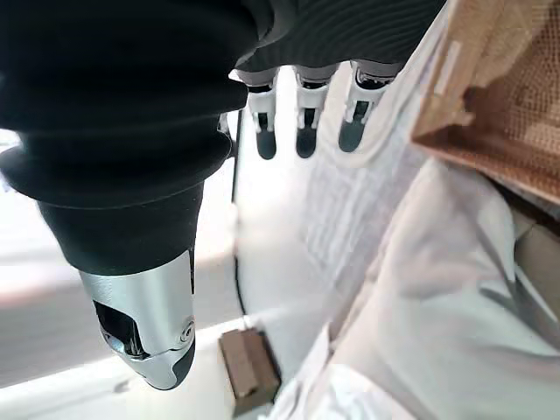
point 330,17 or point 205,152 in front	Point 205,152.
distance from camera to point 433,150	54.4 cm.
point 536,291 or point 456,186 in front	Point 536,291.
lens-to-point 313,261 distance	144.8 cm.
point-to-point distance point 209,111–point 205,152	0.9 cm.
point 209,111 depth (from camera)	6.1 cm.
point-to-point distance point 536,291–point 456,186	19.9 cm.
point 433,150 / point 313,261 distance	97.1 cm.
